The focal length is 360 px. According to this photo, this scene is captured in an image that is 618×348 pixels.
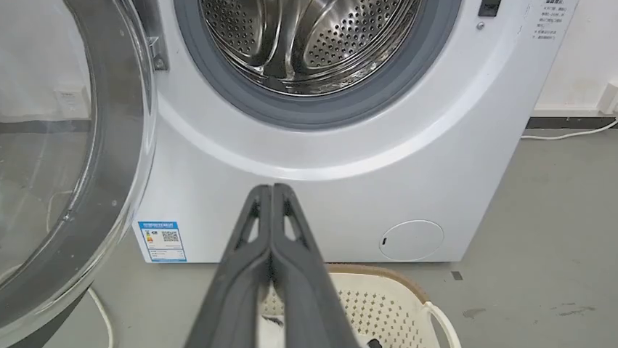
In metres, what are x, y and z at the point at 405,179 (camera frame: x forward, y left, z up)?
(0.557, -0.146, -0.008)

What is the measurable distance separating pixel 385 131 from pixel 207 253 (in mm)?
380

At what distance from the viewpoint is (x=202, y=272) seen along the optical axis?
671 millimetres

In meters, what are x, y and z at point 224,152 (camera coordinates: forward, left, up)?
(0.520, 0.127, 0.031)

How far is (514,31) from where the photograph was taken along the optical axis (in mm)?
440

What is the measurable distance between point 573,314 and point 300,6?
0.786 m

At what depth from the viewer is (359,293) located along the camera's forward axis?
0.541 metres

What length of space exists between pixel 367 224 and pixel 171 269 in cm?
38.5

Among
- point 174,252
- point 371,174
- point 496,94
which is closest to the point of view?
point 496,94

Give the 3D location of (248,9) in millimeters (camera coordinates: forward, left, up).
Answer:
(740, 128, 348)

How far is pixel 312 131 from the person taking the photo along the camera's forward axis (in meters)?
0.520

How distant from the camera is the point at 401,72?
474 mm

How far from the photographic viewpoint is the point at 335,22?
77.8 cm

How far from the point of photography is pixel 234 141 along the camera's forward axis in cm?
51.8

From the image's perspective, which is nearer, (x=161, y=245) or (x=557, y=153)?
(x=161, y=245)

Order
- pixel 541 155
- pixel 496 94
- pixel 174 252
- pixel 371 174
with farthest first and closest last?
pixel 541 155, pixel 174 252, pixel 371 174, pixel 496 94

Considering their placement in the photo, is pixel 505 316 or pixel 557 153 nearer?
pixel 505 316

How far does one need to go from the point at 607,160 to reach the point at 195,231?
1123 mm

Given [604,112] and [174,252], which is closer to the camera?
[174,252]

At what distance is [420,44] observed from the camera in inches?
17.95

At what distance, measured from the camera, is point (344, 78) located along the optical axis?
20.33 inches

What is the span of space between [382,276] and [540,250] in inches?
17.89

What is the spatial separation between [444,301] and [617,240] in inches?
17.83
